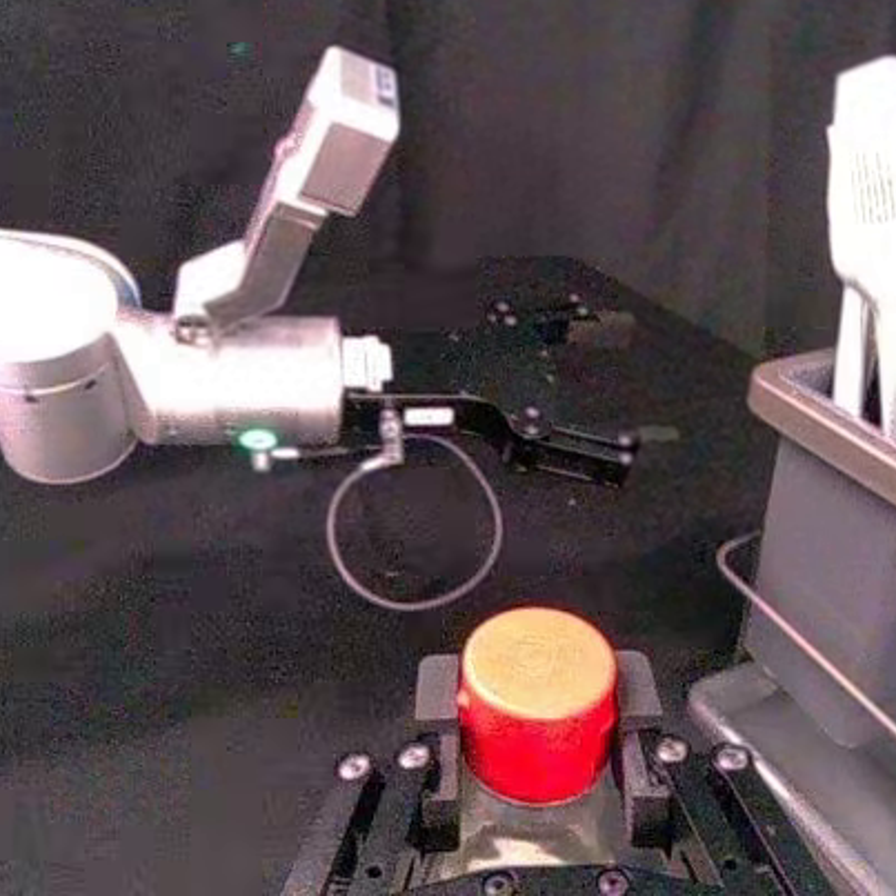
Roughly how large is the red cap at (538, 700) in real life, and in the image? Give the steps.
Physical span ~ 3.0 cm
Opposite edges: (538, 608), (538, 803)
Apparent span = 803 - 608 = 195 px
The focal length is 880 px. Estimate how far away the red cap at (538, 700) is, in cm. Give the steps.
Distance from the camera = focal length * physical span / apparent span = 880 * 3.0 / 195 = 13.5 cm
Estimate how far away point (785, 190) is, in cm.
90.2
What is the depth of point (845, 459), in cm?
26.3
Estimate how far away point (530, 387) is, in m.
0.391
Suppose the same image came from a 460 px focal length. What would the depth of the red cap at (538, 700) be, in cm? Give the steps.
Distance from the camera = focal length * physical span / apparent span = 460 * 3.0 / 195 = 7.1 cm
